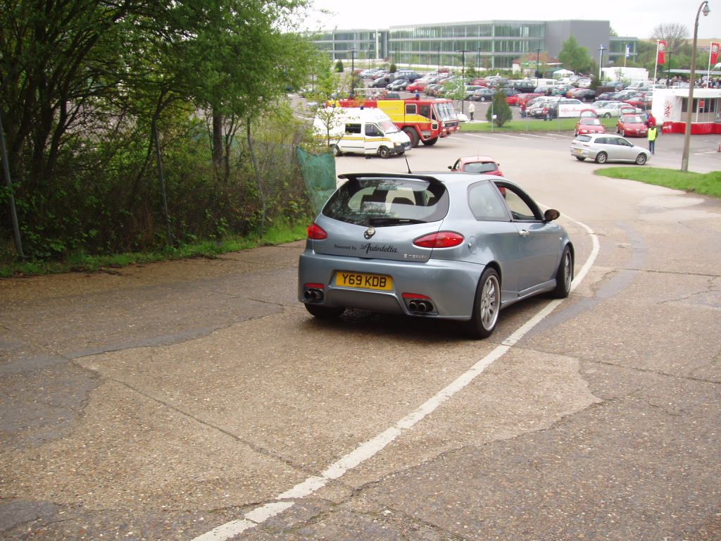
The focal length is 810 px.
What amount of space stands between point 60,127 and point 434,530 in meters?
9.21

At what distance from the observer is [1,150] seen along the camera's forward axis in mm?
10562

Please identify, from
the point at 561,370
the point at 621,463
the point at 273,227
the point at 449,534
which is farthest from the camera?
the point at 273,227

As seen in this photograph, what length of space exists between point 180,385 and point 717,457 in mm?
3629

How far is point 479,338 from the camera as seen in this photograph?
7574 mm

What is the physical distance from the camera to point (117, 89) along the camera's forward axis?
455 inches

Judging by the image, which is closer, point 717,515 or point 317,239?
point 717,515

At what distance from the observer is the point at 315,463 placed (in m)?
4.57

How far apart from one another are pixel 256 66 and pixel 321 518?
8.29 metres

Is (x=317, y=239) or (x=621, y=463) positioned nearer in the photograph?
(x=621, y=463)

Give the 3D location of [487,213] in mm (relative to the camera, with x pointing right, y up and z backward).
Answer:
(1251, 558, -7988)

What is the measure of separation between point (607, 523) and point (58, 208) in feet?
30.5

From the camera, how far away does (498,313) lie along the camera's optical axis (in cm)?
786

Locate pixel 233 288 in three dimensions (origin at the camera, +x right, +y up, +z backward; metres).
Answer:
(-1.57, -0.22, -10.03)

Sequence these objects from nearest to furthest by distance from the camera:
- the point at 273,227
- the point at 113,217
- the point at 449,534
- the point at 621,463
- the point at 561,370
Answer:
the point at 449,534, the point at 621,463, the point at 561,370, the point at 113,217, the point at 273,227

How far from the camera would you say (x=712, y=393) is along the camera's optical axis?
238 inches

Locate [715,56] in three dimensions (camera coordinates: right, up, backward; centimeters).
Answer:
(2475, 1494, -5656)

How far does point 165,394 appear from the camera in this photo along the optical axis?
5.75 m

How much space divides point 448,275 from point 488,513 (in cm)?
331

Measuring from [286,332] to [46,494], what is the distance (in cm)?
373

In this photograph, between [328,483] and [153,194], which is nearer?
[328,483]

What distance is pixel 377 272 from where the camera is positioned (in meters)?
7.24

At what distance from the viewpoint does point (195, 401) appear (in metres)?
5.60
